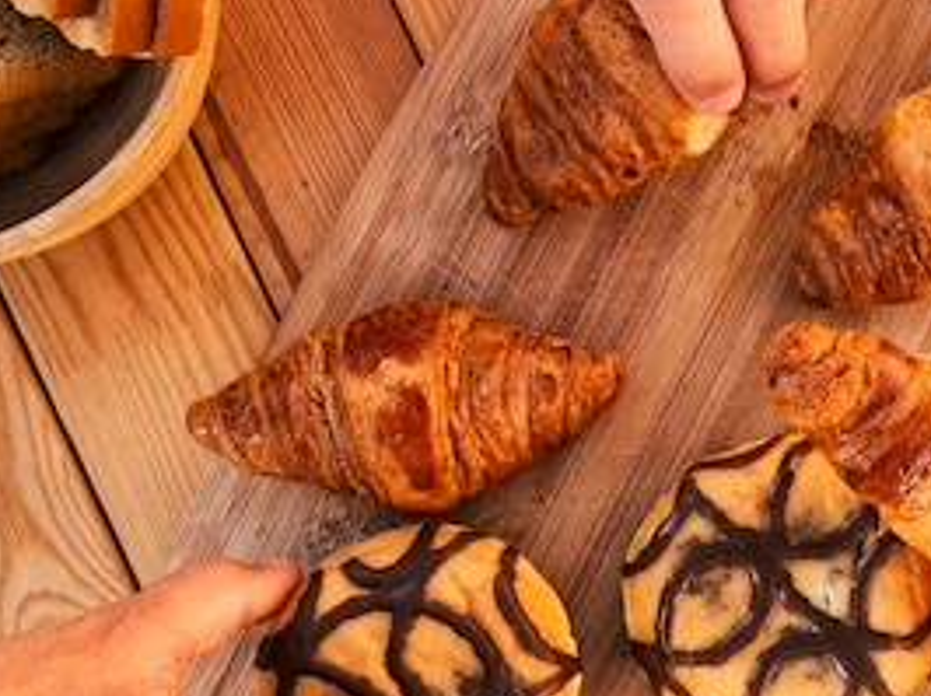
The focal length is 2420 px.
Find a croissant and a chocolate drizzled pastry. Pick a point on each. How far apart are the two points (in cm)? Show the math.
Croissant: pixel (407, 403), depth ≈ 67.9 cm
Chocolate drizzled pastry: pixel (778, 603), depth ≈ 68.5 cm
Offset in the image plane ≈ 11.8 cm
Depth offset = 68.5 − 67.9 = 0.6 cm
Total distance = √(offset in the image plane² + depth offset²) = √(11.8² + 0.6²) = 11.8 cm
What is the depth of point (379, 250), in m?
0.729
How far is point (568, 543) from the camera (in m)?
0.731
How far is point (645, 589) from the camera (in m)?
0.693
